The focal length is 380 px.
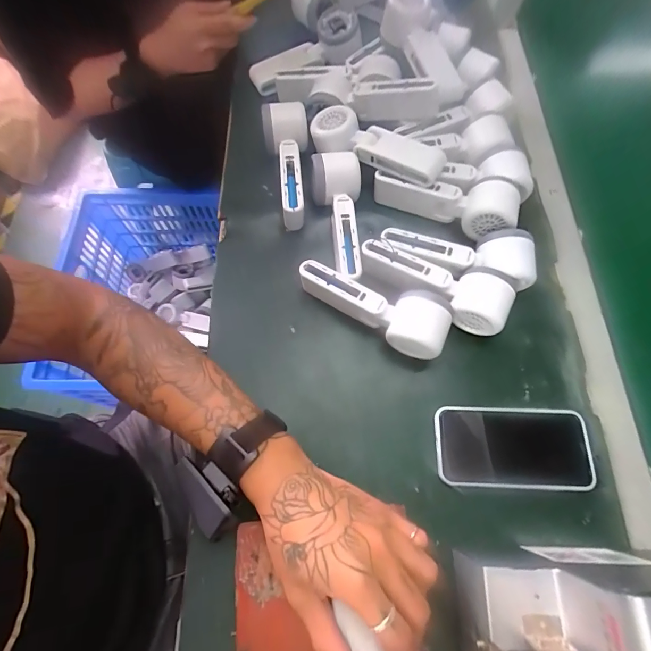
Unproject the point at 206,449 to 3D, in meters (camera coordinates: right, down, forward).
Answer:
(-0.097, 0.101, 0.312)

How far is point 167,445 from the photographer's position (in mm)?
500

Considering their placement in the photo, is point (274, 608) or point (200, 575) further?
point (200, 575)

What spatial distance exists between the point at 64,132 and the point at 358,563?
1360 mm

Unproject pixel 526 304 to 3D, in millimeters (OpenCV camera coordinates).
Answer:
(226, -24, 431)

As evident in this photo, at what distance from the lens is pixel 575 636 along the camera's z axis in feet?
0.843

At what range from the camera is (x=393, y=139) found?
1.450ft

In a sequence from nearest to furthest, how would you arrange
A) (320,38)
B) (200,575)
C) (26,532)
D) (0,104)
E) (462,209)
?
(26,532) < (200,575) < (462,209) < (320,38) < (0,104)

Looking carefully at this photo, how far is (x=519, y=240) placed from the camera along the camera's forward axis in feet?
1.284

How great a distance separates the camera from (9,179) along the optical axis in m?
1.190

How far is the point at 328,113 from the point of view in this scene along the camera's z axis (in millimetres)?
451

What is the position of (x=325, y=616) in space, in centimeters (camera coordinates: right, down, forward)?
(0.0, 20.2, 26.6)

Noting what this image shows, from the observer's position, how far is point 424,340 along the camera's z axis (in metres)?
0.368

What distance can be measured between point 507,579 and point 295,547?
154 millimetres

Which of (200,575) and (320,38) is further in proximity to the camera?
(320,38)

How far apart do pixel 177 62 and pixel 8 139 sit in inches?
38.96

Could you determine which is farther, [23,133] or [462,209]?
[23,133]

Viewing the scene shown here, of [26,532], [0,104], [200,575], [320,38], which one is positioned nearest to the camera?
[26,532]

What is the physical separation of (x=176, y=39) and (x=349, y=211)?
0.300m

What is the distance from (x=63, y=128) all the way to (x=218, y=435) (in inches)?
48.11

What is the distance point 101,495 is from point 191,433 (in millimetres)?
168

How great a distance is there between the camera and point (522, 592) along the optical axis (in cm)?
27.1

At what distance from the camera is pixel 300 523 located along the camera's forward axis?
0.905 feet
